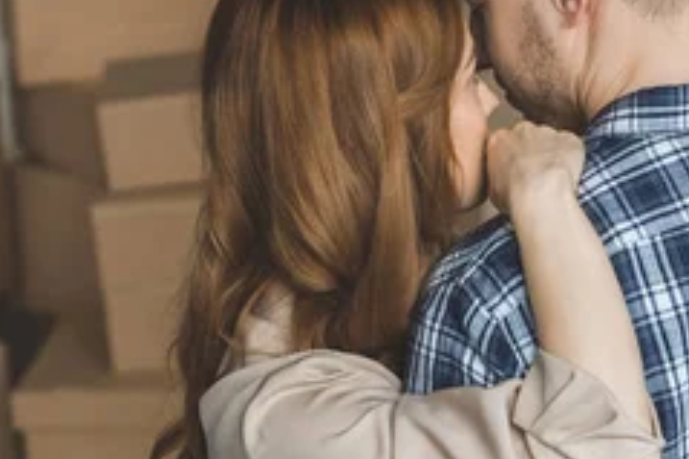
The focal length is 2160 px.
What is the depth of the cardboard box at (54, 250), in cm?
348.8
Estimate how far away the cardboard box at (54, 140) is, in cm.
332.6
